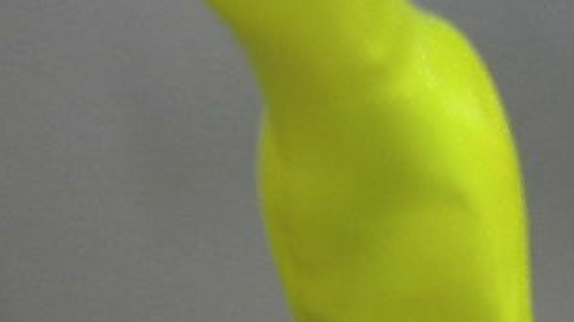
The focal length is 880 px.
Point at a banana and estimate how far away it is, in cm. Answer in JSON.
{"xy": [393, 209], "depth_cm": 10.4}
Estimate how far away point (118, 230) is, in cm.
31.7
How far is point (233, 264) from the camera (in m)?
0.324
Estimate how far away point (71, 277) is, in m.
0.311
